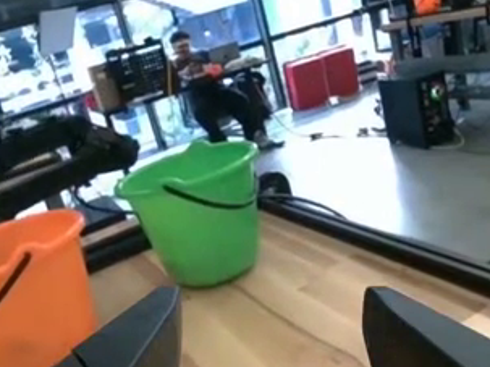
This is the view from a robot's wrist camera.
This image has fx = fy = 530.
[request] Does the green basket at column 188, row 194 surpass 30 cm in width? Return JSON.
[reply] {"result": false}
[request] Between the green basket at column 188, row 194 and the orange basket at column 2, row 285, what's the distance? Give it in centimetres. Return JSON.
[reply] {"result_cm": 18.8}
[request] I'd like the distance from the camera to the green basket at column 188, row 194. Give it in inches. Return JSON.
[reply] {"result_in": 20.5}
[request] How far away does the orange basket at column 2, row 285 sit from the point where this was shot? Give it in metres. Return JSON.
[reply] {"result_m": 0.432}
